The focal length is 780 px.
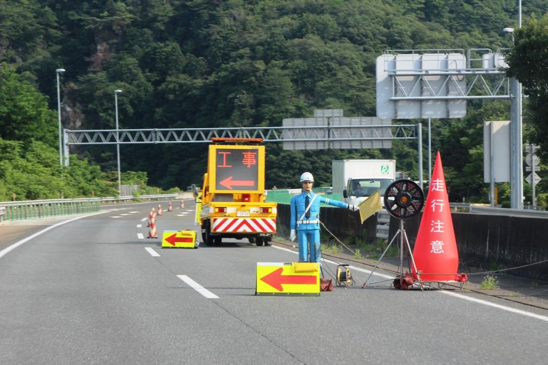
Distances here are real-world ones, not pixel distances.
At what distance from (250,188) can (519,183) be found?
14.8 m

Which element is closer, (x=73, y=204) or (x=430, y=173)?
(x=73, y=204)

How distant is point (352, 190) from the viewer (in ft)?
102

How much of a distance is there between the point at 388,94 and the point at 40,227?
16.3 meters

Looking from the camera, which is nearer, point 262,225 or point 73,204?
point 262,225

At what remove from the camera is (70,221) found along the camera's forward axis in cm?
3509

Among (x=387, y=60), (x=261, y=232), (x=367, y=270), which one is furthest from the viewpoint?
(x=387, y=60)

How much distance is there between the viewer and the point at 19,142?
2462 inches

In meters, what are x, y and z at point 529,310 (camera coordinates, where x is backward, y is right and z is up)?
(-9.11, 2.96, -1.49)

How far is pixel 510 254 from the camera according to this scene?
12.4 m

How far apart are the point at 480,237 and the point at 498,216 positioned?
0.71 m

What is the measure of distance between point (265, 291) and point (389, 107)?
1045 inches

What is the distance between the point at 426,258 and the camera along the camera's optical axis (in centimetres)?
1112

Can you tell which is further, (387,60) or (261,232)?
(387,60)

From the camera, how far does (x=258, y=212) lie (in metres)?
20.9

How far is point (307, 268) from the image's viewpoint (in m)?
10.5

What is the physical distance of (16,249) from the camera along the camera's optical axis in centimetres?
1869

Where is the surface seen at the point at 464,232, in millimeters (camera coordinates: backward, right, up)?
(-14141, 3430, -897)

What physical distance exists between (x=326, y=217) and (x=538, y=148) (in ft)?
59.6

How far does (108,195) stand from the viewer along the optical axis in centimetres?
6956

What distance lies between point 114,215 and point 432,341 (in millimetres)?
37179

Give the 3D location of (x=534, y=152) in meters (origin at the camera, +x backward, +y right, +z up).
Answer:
(-36.19, 12.01, 1.38)

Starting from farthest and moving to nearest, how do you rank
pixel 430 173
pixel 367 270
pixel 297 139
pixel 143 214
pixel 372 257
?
pixel 297 139 > pixel 430 173 > pixel 143 214 > pixel 372 257 > pixel 367 270
